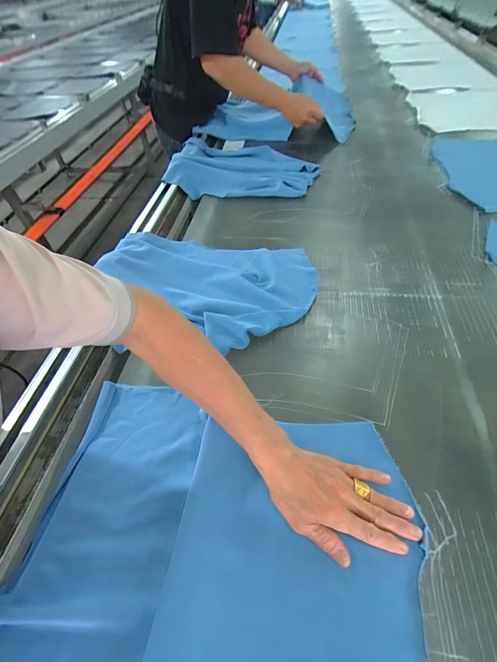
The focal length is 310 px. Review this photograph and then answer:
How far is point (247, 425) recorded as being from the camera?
1.175 ft

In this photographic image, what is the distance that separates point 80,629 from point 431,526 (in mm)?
390

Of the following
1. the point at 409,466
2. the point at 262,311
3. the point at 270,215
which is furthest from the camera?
the point at 270,215

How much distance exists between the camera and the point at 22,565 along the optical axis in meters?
0.365

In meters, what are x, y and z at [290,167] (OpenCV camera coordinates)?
(0.127, -0.497, 0.952)

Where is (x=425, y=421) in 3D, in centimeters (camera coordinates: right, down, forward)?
(24.6, 12.6, 43.5)

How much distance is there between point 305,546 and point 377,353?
0.988 feet

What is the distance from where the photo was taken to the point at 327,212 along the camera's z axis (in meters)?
0.793

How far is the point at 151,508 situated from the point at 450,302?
1.944 ft

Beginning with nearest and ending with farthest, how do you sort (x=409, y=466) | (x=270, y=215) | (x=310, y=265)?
(x=409, y=466) < (x=310, y=265) < (x=270, y=215)

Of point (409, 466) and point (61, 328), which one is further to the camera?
point (409, 466)

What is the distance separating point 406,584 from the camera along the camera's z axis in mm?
322

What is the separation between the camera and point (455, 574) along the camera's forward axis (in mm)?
329

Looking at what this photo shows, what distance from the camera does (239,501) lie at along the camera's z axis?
37.3cm

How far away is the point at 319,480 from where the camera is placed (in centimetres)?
35.0

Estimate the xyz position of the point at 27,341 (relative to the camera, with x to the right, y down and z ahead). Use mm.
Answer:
(-187, 9, 264)

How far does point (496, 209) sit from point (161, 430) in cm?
89.8

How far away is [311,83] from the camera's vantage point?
1.389 m

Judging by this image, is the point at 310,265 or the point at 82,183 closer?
the point at 310,265

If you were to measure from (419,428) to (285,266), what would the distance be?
1.284 ft

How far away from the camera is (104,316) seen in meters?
0.291

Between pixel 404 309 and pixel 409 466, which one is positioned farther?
pixel 404 309

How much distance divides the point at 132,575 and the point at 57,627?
0.262 ft
